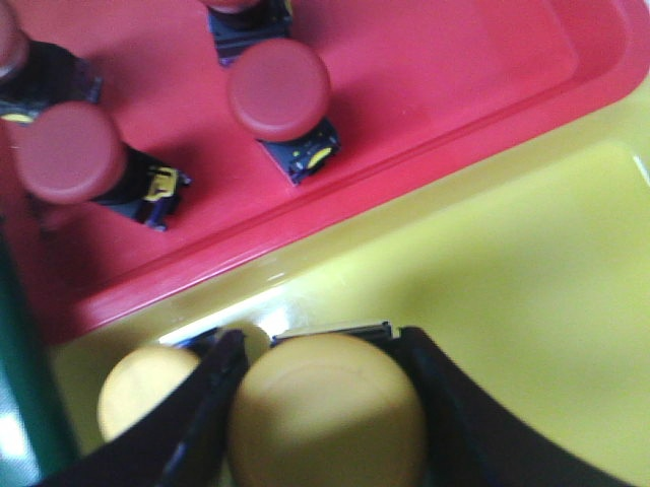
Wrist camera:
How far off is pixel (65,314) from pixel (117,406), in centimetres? Approx. 6.9cm
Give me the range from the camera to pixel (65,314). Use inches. Approx. 8.6in
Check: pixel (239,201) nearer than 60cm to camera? Yep
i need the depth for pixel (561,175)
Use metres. Approx. 0.251m
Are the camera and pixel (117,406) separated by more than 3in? Yep
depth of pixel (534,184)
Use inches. Approx. 9.9in
